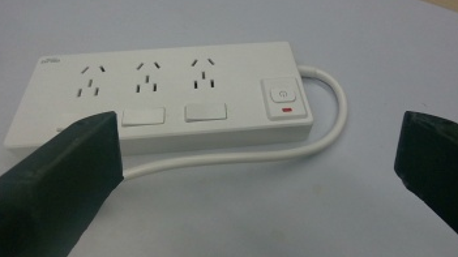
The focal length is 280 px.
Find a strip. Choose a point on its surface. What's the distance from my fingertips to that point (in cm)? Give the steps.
Where the fingertips would meet: pixel (252, 119), depth ≈ 11.2 cm
Strip: pixel (163, 94), depth ≈ 21.5 cm
Forward = object depth − fingertip depth = 21.5 − 11.2 = 10.3 cm
Right of the fingertips ≈ -5.9 cm
Down from the fingertips ≈ -1.3 cm
Distance = √(forward² + right² + down²) = √(10.3² + (-5.9)² + (-1.3)²) = 11.9 cm
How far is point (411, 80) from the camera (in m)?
0.257
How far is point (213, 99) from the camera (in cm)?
21.2
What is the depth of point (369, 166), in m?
0.207
